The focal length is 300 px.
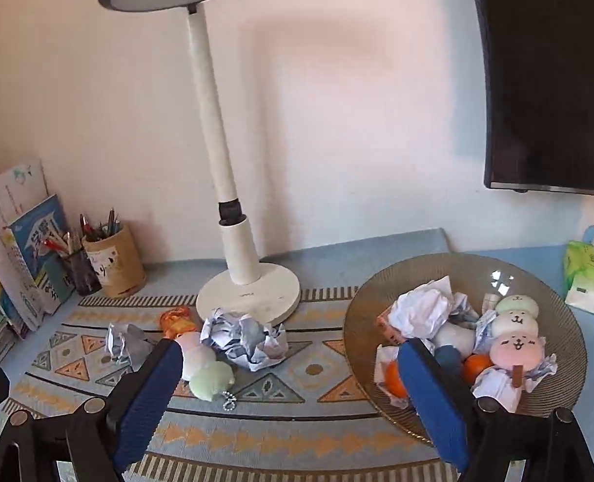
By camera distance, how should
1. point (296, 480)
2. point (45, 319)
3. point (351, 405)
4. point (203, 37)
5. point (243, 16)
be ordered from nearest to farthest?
1. point (296, 480)
2. point (351, 405)
3. point (203, 37)
4. point (243, 16)
5. point (45, 319)

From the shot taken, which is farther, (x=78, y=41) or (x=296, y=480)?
(x=78, y=41)

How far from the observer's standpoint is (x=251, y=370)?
30.5cm

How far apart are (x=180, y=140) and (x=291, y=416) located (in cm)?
42.1

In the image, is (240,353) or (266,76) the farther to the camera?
(266,76)

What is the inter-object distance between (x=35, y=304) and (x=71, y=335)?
152 mm

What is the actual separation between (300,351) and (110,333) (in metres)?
0.247

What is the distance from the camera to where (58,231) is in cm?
49.1

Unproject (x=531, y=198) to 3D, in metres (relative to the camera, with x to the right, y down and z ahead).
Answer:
(0.432, -0.087, 0.428)

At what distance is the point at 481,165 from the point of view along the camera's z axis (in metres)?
0.418

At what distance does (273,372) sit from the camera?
0.320 metres

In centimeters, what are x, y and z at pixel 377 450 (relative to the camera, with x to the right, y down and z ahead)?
(7.5, 19.0, 22.0)

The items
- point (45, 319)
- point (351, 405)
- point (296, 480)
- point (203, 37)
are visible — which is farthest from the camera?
point (45, 319)

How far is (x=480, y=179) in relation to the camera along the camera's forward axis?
16.90 inches

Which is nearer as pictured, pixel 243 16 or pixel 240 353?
pixel 240 353

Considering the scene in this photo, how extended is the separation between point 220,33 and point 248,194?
0.864 ft

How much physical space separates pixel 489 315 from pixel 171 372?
31.6 cm

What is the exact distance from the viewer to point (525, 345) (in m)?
0.200

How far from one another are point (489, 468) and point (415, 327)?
237mm

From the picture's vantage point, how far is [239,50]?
37.0 centimetres

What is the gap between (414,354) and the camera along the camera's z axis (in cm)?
9.4

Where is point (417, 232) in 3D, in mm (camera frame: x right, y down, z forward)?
(204, -15, 482)

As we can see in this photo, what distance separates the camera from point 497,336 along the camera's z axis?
23.9 cm
